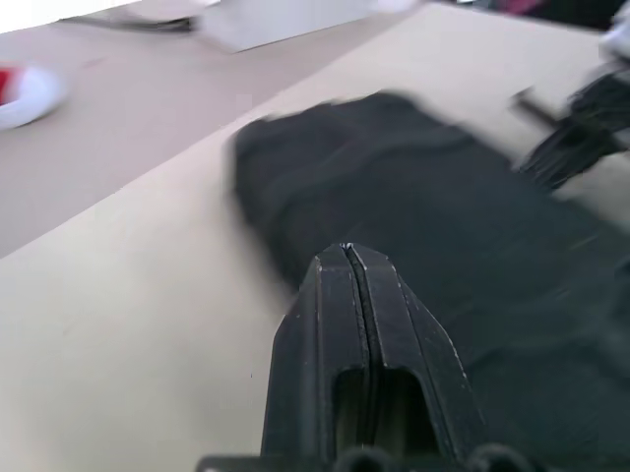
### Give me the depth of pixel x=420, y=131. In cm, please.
24.4 centimeters

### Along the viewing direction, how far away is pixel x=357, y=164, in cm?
21.5 centimeters

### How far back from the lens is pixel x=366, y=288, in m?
0.071 meters

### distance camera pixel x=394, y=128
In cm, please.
24.7 centimeters

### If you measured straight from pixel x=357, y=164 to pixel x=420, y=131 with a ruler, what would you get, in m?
0.058 meters

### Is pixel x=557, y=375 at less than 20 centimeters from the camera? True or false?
true

